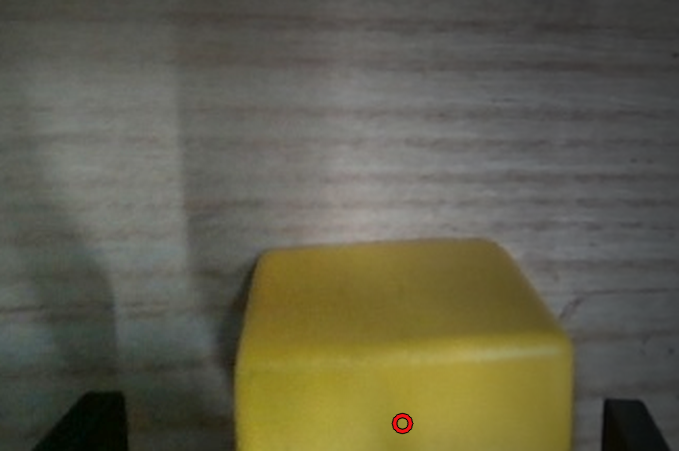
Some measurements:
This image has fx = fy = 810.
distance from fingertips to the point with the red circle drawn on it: 5.1 centimetres
